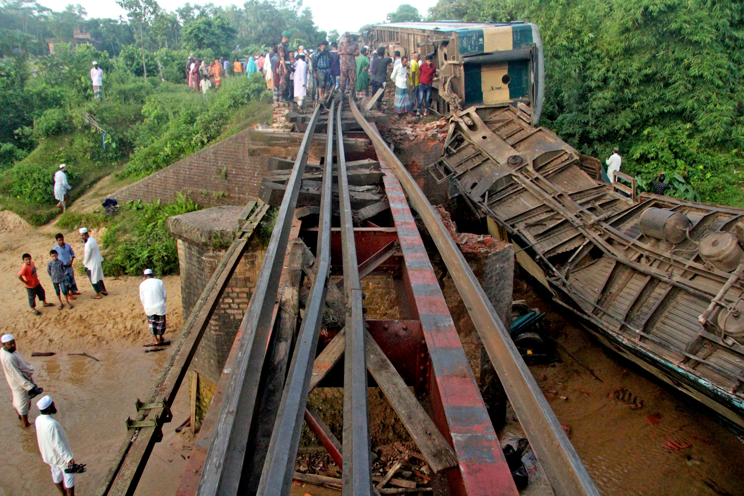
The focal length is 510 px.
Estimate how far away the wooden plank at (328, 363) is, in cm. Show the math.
Opposite edges: (344, 327), (309, 392)
Actual size ≈ 37.3 cm
Size in pixels = √((344 − 309)² + (392 − 327)²) = 74 px
Distance = focal length × actual size ÷ size in pixels = 510 × 37.3 ÷ 74 = 257.1 cm
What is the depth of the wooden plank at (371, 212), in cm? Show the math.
Opposite edges: (353, 219), (388, 201)
Actual size ≈ 39.8 cm
Size in pixels = √((388 − 353)² + (219 − 201)²) = 39 px
Distance = focal length × actual size ÷ size in pixels = 510 × 39.8 ÷ 39 = 520.5 cm
